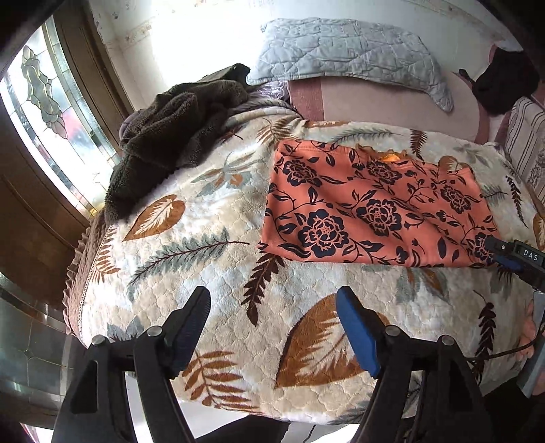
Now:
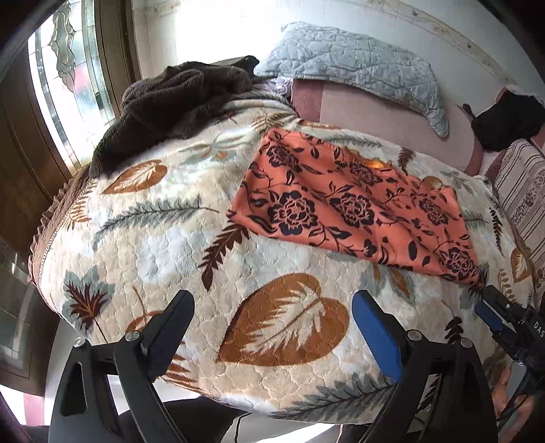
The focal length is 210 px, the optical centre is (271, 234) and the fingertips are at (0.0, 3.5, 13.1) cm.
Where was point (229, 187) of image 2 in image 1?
[253, 215]
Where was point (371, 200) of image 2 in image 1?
[396, 202]
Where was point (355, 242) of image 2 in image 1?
[387, 252]
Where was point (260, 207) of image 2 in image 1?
[290, 233]
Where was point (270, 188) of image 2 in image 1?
[295, 211]
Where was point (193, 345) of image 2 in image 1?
[251, 377]
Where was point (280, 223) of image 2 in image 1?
[312, 246]
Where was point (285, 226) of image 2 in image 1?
[317, 248]
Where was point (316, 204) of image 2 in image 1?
[345, 220]
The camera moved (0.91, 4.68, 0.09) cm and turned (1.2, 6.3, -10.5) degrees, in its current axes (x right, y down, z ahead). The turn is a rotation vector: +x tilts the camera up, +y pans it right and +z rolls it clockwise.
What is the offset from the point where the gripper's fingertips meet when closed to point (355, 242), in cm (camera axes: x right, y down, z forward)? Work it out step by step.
Match in image 1: (387, 252)
Lens distortion: too large to triangulate
Depth ≈ 27.4 cm
Right of the camera ≈ 11.6 cm
Down from the camera ≈ 1.1 cm
Offset = (right, down, depth) − fingertips = (11.6, 1.1, 27.4) − (0.0, 3.5, 13.1) = (11.6, -2.4, 14.3) cm
Between the fingers? no
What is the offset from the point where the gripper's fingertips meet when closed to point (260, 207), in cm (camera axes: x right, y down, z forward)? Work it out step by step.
Match in image 1: (290, 233)
Lens distortion: small
Without the rotation = (290, 233) rotated by (-1.2, -6.3, 10.5) degrees = (266, 239)
Parallax in y = 239 − 207 = 32 px
Pixels from centre = 239 − 234 = 5 px
Depth = (focal length × move down − pixels from centre × move ahead) / parallax = (210 × 4.68 − 5 × 0.09) / 32 = (982.8 − 0.45) / 32 = 982.35 / 32 = 30.7 cm
Right of the camera = (x − centre x) × depth / focal length = (260 − 271) × 30.7 / 210 = -1.6 cm
Down from the camera = (y − centre y) × depth / focal length = (207 − 234) × 30.7 / 210 = -3.9 cm
Offset = (right, down, depth) − fingertips = (-1.6, -3.9, 30.7) − (0.0, 3.5, 13.1) = (-1.6, -7.4, 17.6) cm
Between the fingers? no
